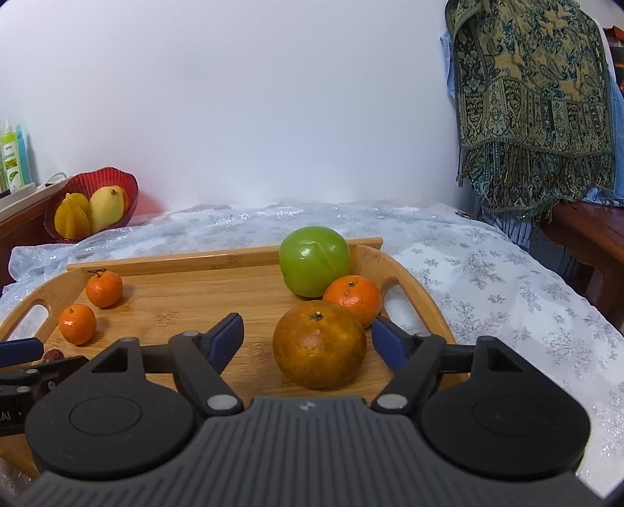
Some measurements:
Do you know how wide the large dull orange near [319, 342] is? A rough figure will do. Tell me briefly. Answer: Around 2 inches across.
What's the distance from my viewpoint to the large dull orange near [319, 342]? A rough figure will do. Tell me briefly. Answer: Roughly 6 inches.
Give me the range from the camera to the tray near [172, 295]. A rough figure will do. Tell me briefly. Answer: It's about 10 inches away.
